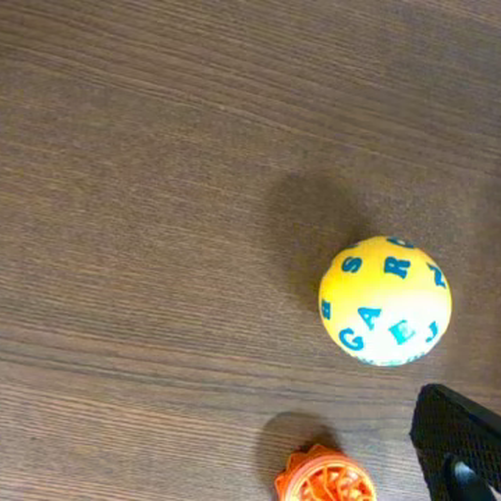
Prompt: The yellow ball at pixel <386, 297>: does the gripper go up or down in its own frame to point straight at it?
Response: In the end effector's frame, pointing straight at the yellow ball at pixel <386, 297> requires the gripper to move down.

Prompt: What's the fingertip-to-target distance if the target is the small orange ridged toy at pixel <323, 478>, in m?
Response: Around 0.182m to the small orange ridged toy at pixel <323, 478>.

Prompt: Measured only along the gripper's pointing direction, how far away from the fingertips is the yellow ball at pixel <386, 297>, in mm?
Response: The yellow ball at pixel <386, 297>: 110mm.

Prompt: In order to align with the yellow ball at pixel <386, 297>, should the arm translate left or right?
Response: Going by the photo, right.

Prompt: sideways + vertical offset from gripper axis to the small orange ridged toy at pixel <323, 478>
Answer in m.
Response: The alignment correction needed for the small orange ridged toy at pixel <323, 478> in the gripper's own frame is 0.065m to the right and 0.143m down.

